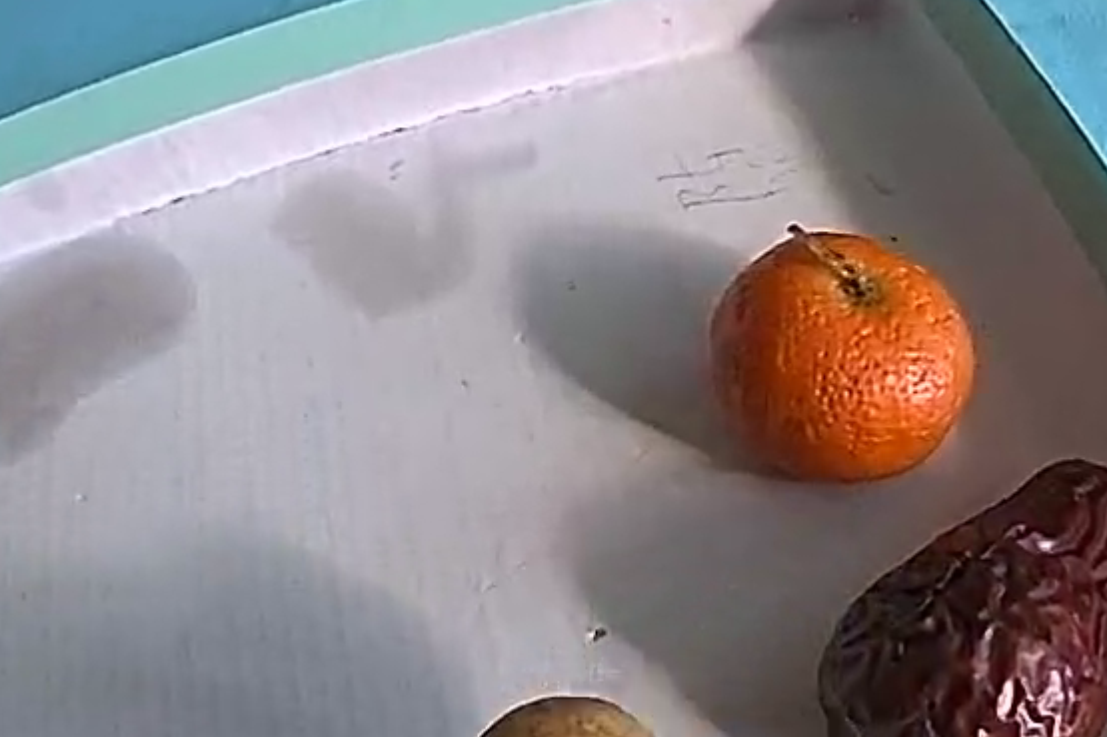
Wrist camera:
Does the orange mandarin measure under 5 cm across?
Answer: yes
Without touching the camera, which way should the orange mandarin be moved sideways so that it's centred horizontally in the frame?
Answer: left
